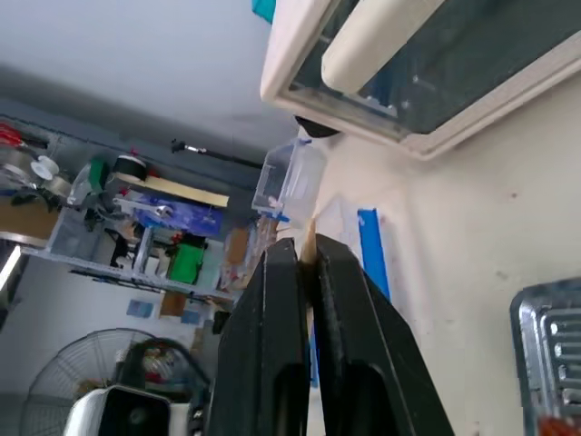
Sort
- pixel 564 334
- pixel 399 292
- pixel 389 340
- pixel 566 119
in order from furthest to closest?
pixel 399 292 > pixel 566 119 > pixel 564 334 > pixel 389 340

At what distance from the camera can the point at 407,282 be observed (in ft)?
1.159

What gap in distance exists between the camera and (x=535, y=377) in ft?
0.682

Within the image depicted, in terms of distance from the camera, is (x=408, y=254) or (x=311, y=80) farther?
(x=408, y=254)

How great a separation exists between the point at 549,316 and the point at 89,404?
25.7 cm

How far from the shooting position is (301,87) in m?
0.280

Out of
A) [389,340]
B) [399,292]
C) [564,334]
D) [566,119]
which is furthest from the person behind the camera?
[399,292]

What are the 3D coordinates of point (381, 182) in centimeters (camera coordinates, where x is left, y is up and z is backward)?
(-12.1, 4.3, -45.0)

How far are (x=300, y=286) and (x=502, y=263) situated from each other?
0.238m

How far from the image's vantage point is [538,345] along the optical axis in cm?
21.1

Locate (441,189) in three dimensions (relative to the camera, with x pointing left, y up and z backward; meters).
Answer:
(-0.150, 0.026, -0.343)

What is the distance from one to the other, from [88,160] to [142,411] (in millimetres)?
1201

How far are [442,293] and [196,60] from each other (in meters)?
0.808

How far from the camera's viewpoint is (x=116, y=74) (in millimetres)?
940

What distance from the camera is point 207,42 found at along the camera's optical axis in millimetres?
827

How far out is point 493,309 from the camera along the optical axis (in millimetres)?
251

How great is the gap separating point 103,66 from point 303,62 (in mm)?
867

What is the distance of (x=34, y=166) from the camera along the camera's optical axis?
1.159 m

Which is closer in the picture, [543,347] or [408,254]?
[543,347]

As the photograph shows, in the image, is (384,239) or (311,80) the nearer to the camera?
(311,80)

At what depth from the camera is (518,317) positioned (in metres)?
0.225

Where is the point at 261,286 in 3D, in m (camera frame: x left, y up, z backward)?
(0.005, -0.014, -0.073)

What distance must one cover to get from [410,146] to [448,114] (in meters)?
0.045
